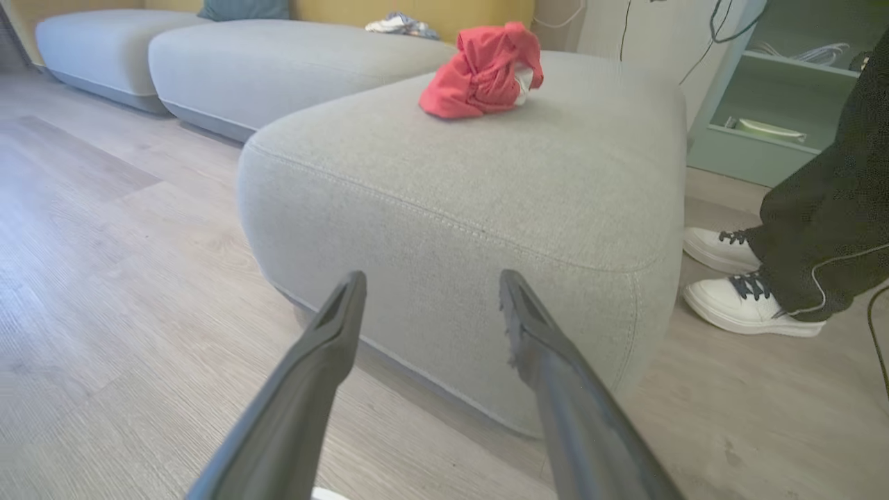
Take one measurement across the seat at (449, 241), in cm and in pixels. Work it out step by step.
Actual size ≈ 54.6 cm
Edges: (245, 235), (681, 249)
Apparent size = sqrt((681 - 245)^2 + (249 - 235)^2) = 436 px
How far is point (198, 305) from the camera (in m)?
0.648
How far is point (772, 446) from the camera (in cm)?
48.6
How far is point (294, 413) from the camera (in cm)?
6.7
